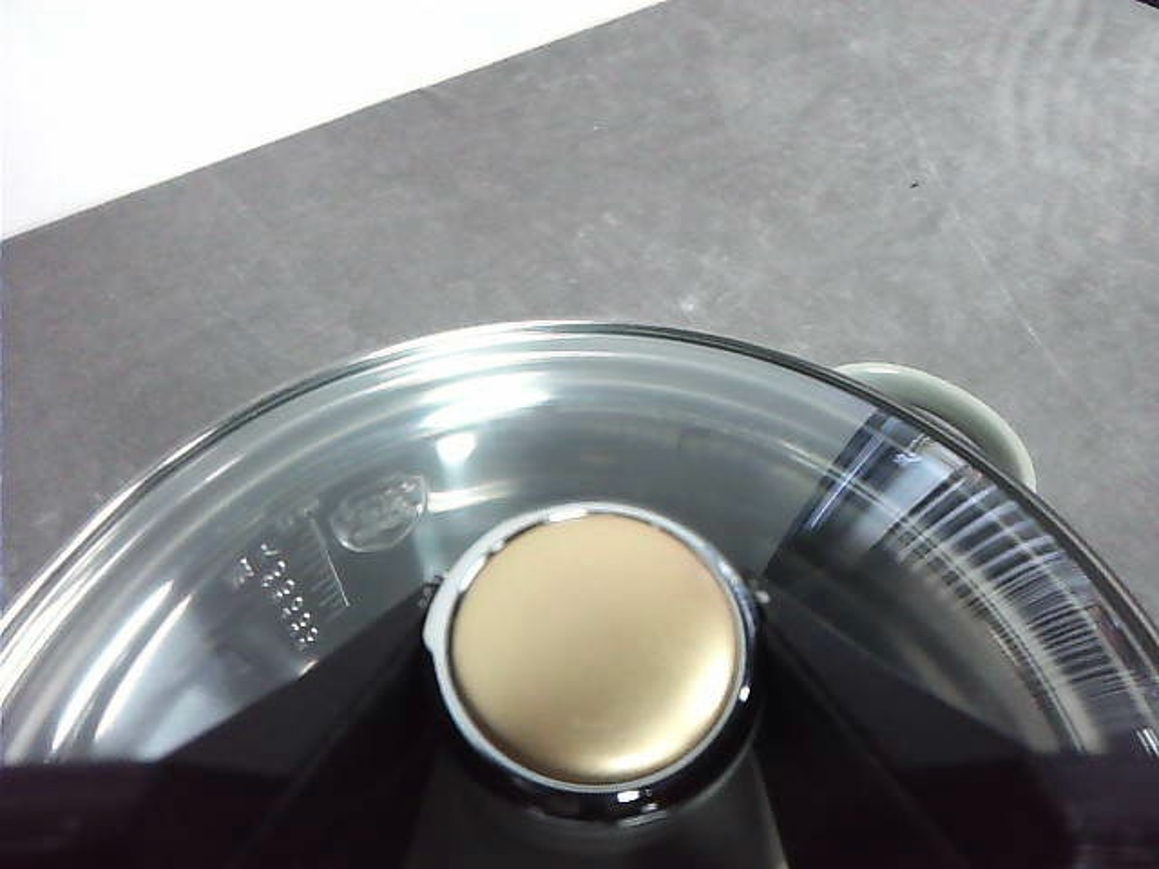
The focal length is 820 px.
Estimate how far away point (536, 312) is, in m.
0.44
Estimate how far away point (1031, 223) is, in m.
0.50
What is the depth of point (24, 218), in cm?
47.6
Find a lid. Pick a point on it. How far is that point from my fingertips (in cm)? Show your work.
Where the fingertips would meet: at (592, 601), depth ≈ 13.3 cm
Lid: at (786, 515), depth ≈ 17.9 cm
Ahead = object depth - fingertip depth = 17.9 - 13.3 = 4.6 cm
Right of the fingertips ≈ 4.2 cm
Down from the fingertips ≈ -0.9 cm
Total distance = √(ahead² + right² + down²) = √(4.6² + 4.2² + (-0.9)²) = 6.3 cm
